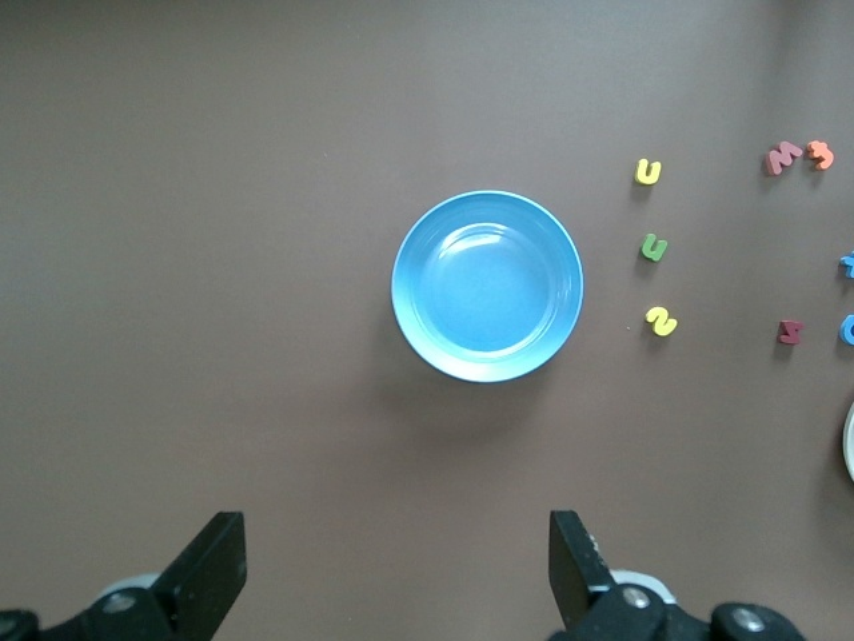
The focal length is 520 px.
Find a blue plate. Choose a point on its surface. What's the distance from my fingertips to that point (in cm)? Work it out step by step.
Where the fingertips would meet: at (398, 522), depth ~ 16.4 cm
Blue plate: at (487, 281), depth ~ 55.0 cm
Forward = object depth - fingertip depth = 55.0 - 16.4 = 38.6 cm
Right of the fingertips ~ 7.0 cm
Down from the fingertips ~ -11.0 cm
Distance = sqrt(forward**2 + right**2 + down**2) = sqrt(38.6**2 + 7.0**2 + (-11.0)**2) = 40.7 cm
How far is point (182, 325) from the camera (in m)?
0.559
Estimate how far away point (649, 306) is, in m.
0.561
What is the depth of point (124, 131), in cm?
53.6
